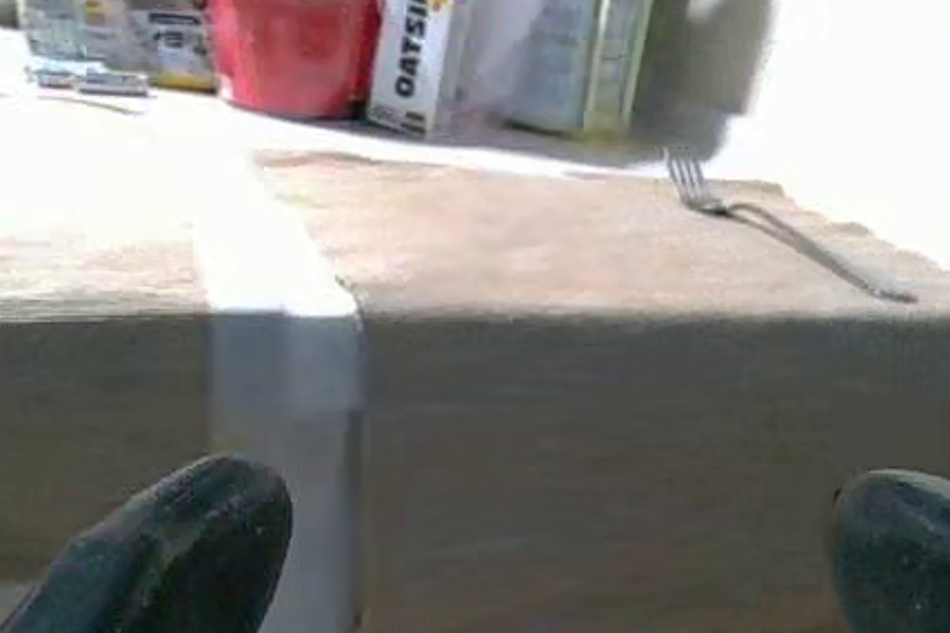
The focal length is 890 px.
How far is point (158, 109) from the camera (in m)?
0.55
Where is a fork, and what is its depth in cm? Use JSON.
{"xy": [686, 174], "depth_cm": 58.7}
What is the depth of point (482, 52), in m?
0.60
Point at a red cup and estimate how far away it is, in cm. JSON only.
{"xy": [291, 32], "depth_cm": 55.4}
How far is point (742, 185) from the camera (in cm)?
57.4
